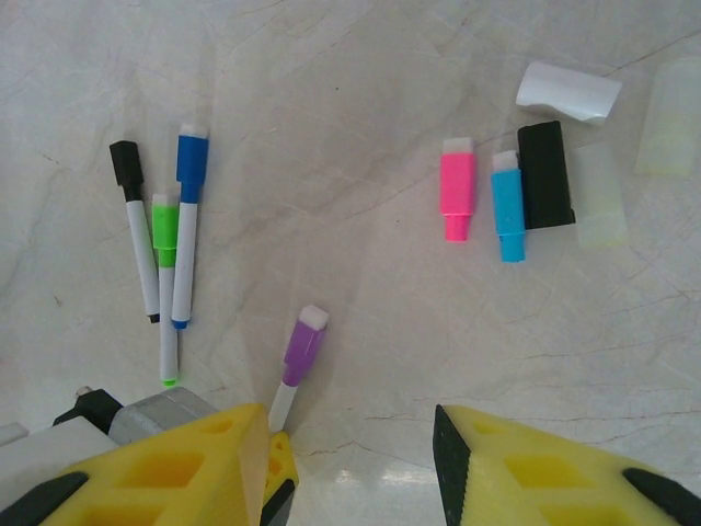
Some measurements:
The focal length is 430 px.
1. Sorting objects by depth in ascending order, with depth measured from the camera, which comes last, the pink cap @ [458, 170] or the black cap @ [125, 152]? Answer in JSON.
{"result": "the black cap"}
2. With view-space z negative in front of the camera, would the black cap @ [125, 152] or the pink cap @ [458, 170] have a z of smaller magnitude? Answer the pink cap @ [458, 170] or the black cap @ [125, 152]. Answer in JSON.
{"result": "the pink cap"}
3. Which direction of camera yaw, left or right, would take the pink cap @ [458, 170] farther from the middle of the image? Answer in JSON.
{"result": "left"}
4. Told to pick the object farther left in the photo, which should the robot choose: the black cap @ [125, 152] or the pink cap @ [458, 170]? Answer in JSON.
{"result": "the black cap"}
